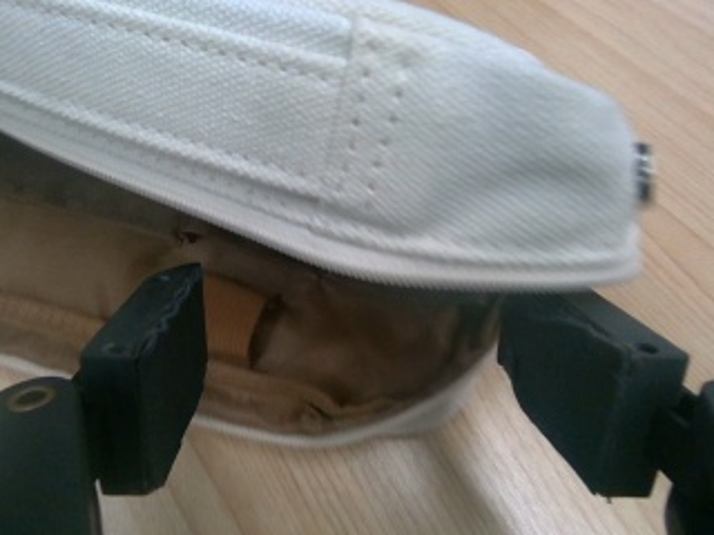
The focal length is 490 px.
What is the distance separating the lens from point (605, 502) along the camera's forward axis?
0.412 ft

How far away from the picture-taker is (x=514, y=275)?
78 millimetres

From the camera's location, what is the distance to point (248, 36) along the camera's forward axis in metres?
0.075

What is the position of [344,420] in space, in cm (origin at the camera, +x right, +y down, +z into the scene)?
(-0.4, 4.0, 12.8)

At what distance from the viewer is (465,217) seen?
7.6 cm

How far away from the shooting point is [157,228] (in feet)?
0.502

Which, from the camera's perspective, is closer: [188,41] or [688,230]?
[188,41]

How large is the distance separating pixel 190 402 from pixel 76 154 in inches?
2.03

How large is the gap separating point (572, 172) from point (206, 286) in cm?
9.9

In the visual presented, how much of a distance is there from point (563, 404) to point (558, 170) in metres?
0.039

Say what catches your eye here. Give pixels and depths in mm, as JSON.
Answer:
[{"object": "white lid", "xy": [286, 101], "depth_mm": 74}]

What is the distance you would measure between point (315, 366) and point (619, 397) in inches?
3.07

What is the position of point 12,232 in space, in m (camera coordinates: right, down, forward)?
(-0.117, -0.012, 0.153)

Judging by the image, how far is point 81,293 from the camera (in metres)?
0.143

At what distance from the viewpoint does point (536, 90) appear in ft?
0.231

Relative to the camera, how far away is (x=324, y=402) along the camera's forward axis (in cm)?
12.8

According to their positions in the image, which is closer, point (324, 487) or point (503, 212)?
point (503, 212)

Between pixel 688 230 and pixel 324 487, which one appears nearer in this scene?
pixel 324 487
